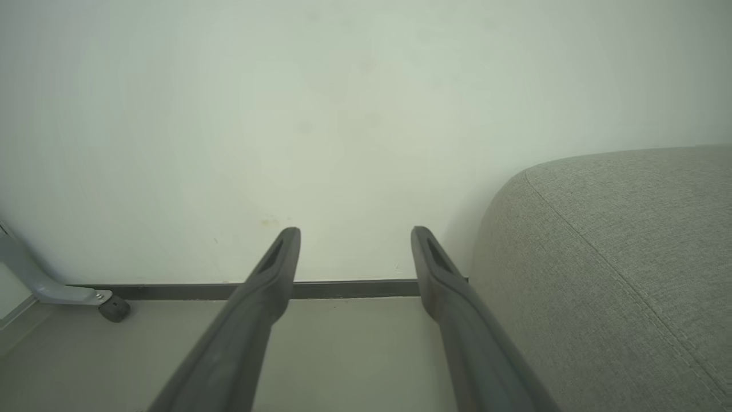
Q: What distance separates the wall at 286,114 from the camera?
1) 0.401 meters
2) 0.850 meters
3) 0.189 meters
A: 1
Q: What distance separates the grey seat at 617,257 from the camera?
1) 0.123 meters
2) 0.577 meters
3) 0.206 meters
4) 0.345 meters
A: 3
Q: What distance separates the surface at 345,155 from the camera?
1) 0.430 meters
2) 0.294 meters
A: 1
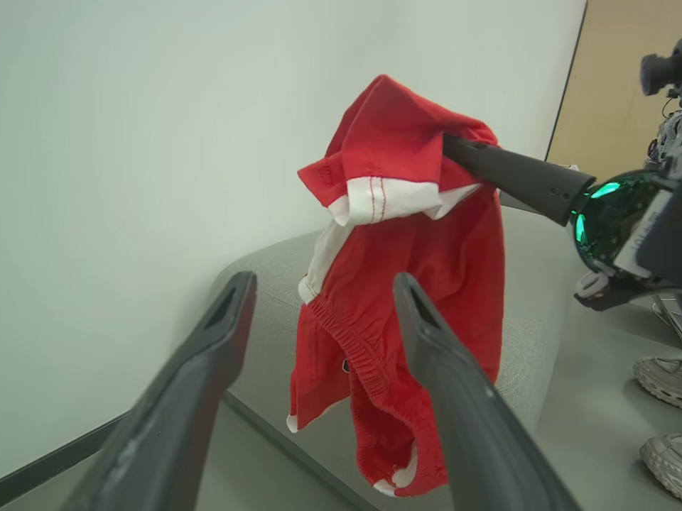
Q: What distance separates the seat at 526,327 from the camera?
1) 0.946 meters
2) 0.503 meters
3) 3.335 meters
4) 1.776 meters
A: 2
Q: What distance separates the surface at 247,214 from the camera?
1) 0.689 meters
2) 3.281 meters
3) 1.504 meters
4) 0.316 meters
A: 1
Q: What distance separates the surface at 595,398 from the camera?
1) 0.089 meters
2) 0.395 meters
3) 0.834 meters
4) 0.187 meters
A: 3
